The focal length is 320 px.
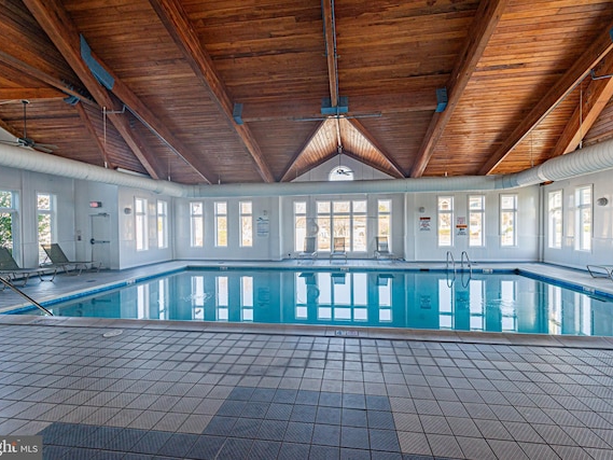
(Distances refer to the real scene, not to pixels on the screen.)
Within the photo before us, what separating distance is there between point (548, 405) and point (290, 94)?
5.88 meters

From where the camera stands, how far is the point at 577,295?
19.4ft

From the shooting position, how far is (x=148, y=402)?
2141 millimetres

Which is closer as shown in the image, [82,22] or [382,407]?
[382,407]

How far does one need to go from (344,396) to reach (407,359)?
0.83m

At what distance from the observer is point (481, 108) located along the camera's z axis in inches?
257

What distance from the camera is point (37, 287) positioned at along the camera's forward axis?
646 cm

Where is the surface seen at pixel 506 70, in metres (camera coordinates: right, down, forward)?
(3.44, -2.73, 5.49)

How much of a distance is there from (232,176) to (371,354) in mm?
8201

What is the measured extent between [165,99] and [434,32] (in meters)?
4.97

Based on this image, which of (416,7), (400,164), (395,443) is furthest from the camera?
(400,164)

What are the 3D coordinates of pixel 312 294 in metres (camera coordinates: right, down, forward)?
(0.14, 1.32, 6.60)

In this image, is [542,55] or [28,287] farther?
[28,287]

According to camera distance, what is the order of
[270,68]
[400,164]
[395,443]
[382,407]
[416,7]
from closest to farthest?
[395,443], [382,407], [416,7], [270,68], [400,164]

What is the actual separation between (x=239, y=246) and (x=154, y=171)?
12.0 feet

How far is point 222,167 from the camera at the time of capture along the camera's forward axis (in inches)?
371

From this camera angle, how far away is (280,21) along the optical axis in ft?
15.4

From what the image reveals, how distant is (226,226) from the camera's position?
11.3 metres

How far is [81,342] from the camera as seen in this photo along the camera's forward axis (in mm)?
3272

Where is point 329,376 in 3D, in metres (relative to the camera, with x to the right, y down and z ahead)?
(0.17, 1.12, 2.46)

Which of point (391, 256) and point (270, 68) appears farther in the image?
point (391, 256)

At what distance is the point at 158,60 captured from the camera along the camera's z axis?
5.43 m

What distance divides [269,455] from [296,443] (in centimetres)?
16
